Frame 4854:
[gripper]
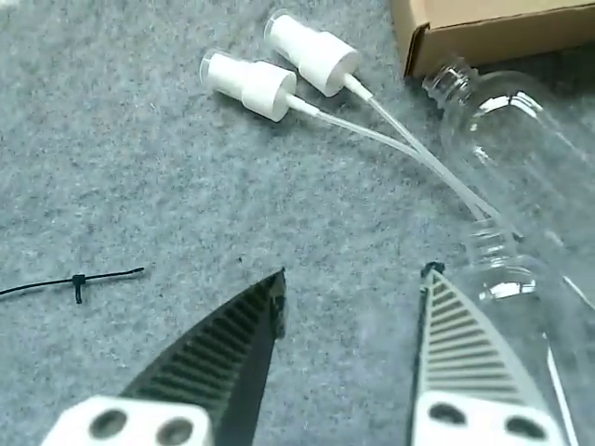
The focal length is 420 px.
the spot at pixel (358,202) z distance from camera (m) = 0.191
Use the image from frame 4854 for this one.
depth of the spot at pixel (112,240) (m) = 0.209
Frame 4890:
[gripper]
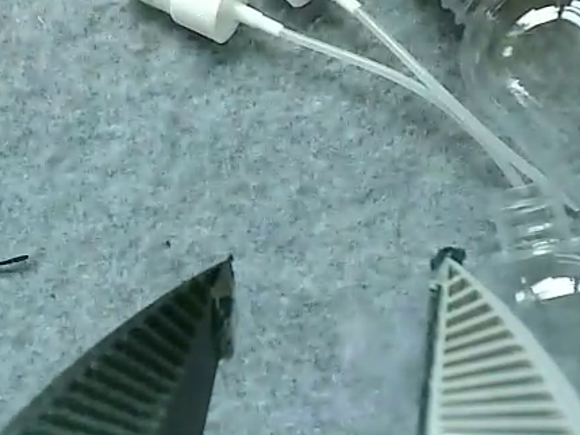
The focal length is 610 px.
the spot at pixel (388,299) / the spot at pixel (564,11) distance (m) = 0.092
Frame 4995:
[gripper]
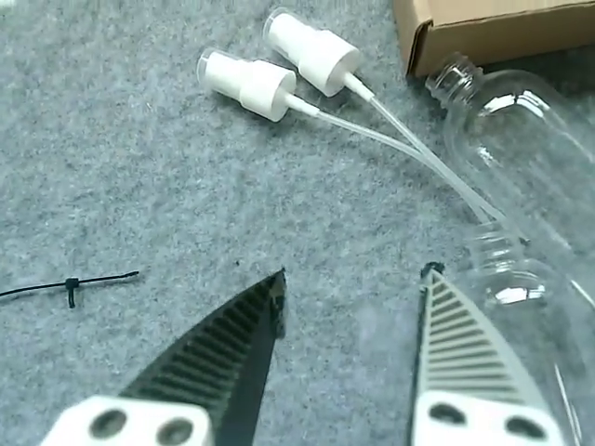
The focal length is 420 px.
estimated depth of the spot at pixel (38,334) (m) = 0.206
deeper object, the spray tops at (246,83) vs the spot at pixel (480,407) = spray tops at (246,83)
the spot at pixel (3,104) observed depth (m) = 0.222
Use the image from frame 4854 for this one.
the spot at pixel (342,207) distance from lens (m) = 0.192
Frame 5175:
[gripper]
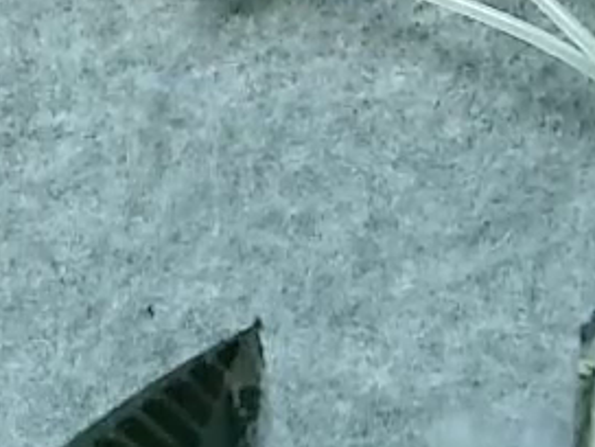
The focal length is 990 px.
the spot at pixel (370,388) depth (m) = 0.184
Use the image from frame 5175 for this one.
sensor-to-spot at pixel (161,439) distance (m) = 0.112
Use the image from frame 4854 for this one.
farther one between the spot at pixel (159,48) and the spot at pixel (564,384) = spot at pixel (159,48)
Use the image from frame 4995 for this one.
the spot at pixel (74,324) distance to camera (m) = 0.203
